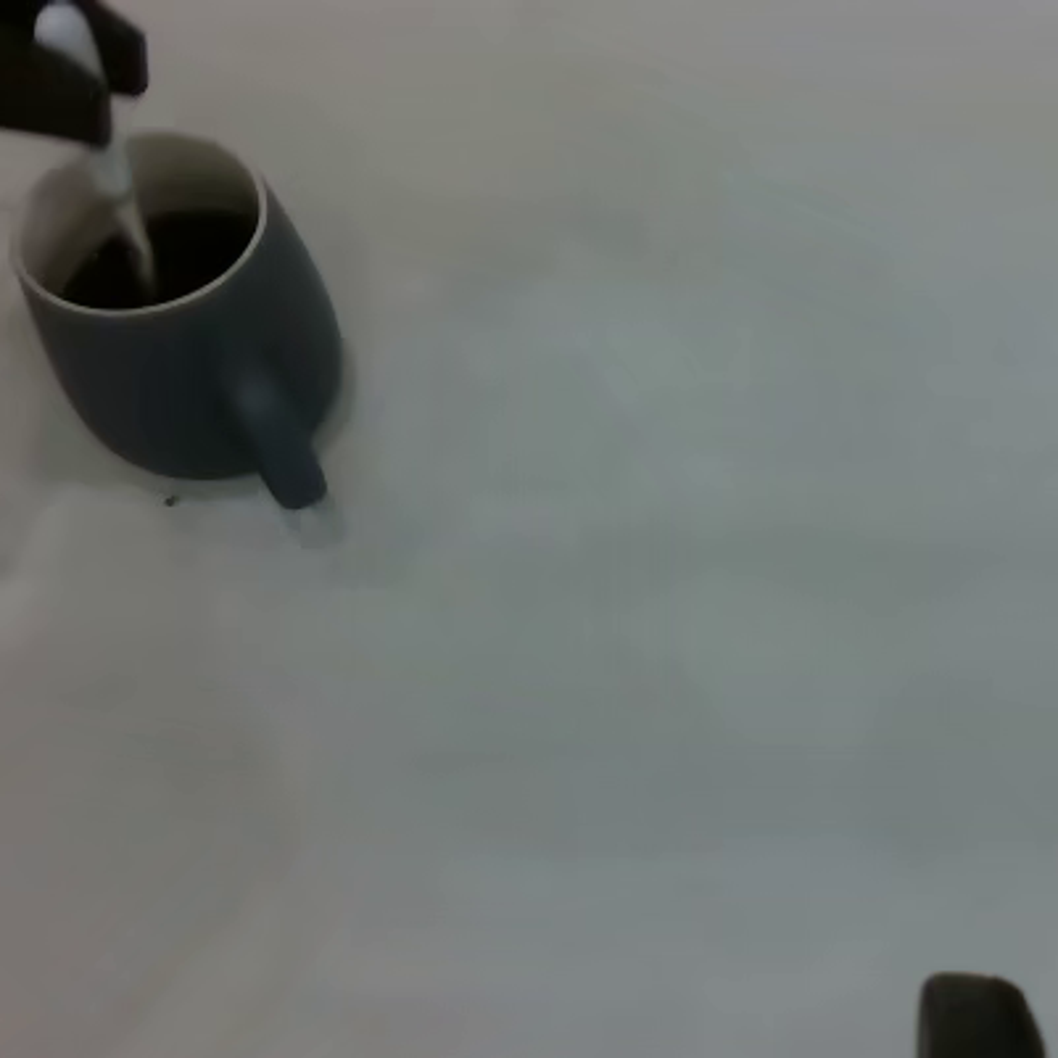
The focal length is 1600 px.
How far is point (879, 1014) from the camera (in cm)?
47.0
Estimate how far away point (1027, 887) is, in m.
0.489
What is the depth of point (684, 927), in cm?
48.2
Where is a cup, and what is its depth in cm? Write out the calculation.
Pixel: (209, 383)
Opposite edges: (64, 385), (320, 280)
Apparent size = sqrt((320 - 64)^2 + (385 - 280)^2) = 277 px
True size: about 9.0 cm
Depth = focal length * true size / apparent size = 1600 * 9.0 / 277 = 52.0 cm
